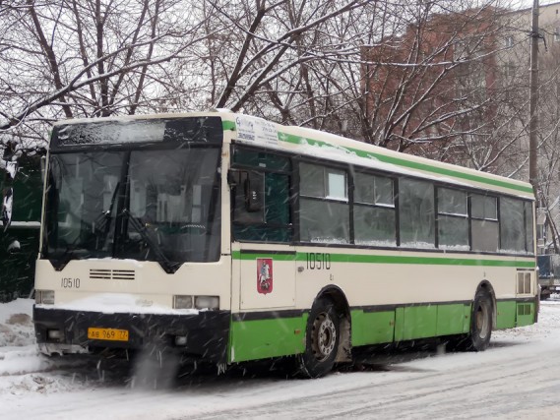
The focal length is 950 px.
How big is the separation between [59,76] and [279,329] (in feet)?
18.6

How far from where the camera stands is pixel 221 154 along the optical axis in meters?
10.3

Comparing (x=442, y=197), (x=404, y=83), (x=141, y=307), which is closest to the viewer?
(x=141, y=307)

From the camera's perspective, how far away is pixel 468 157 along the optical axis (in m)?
30.0

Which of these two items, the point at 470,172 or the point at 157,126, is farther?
the point at 470,172

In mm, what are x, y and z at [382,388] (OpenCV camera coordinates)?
(1211, 2108, 11239)

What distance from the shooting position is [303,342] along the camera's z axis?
1148 centimetres

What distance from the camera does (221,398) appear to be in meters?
10.2

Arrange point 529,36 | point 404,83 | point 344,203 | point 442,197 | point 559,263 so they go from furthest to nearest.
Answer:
point 559,263 → point 529,36 → point 404,83 → point 442,197 → point 344,203

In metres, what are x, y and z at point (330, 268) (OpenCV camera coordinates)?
(0.64, 0.75, 12.20)

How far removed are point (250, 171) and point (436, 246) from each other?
5.53 metres

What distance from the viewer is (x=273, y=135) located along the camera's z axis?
11219 mm

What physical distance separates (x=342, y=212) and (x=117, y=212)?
330 centimetres

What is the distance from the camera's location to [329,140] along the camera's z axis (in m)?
12.5

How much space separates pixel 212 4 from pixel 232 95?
2.97 m

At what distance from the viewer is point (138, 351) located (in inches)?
418

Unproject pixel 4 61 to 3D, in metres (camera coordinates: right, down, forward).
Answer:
(-3.82, -2.06, 13.15)

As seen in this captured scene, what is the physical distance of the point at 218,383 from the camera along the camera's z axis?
37.6ft

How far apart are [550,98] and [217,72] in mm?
32502

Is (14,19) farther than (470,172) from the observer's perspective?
No

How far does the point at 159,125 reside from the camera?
34.8 ft

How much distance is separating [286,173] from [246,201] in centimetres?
112
